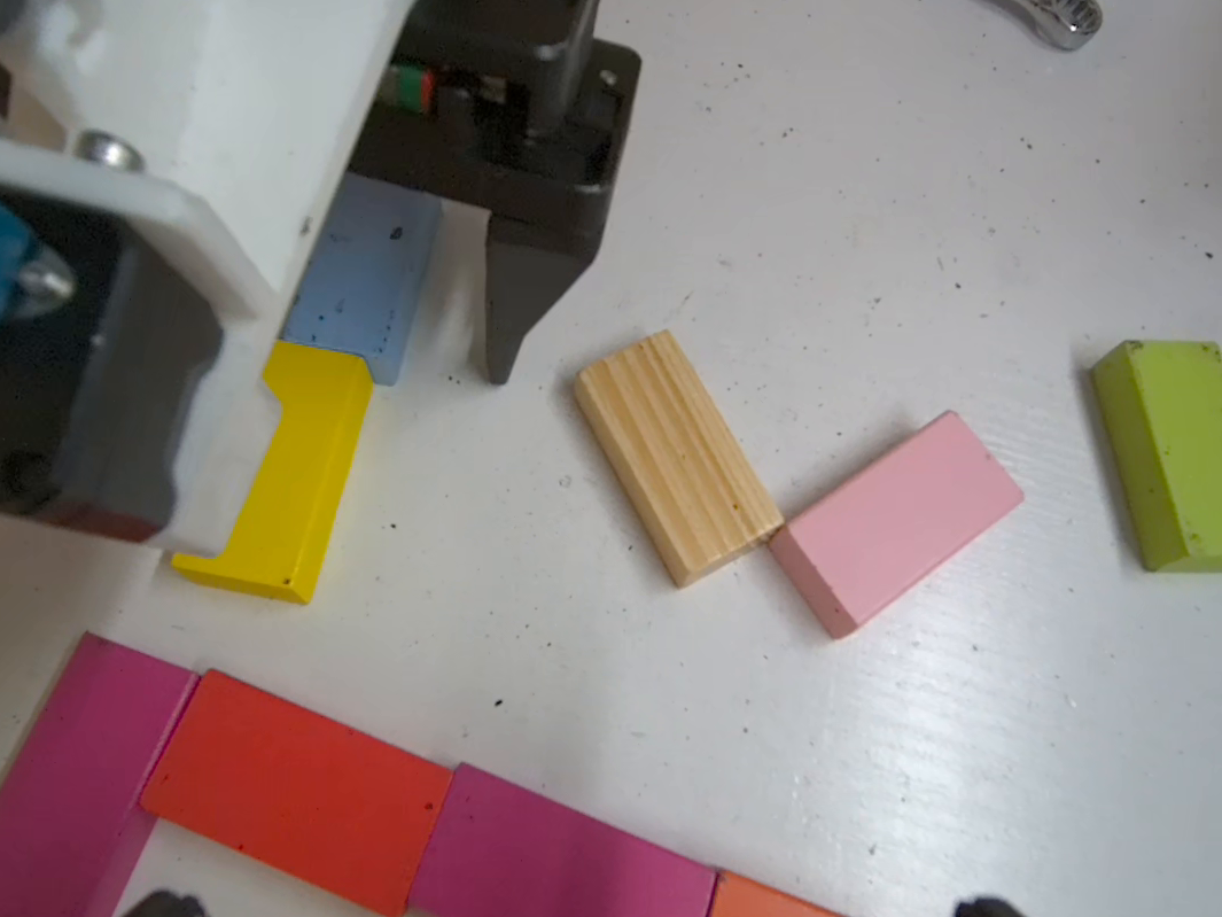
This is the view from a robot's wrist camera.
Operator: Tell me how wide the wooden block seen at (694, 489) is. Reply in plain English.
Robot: About 3.1 cm across.
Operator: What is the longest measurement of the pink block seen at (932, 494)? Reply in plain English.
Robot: It's 6.0 cm long.
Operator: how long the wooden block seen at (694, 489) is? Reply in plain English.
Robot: It's 5.9 cm long.
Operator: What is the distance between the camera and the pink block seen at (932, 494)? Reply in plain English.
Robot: Roughly 19.5 cm from the viewpoint.
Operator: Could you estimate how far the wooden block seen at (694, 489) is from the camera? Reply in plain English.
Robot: Maybe 19.3 cm.
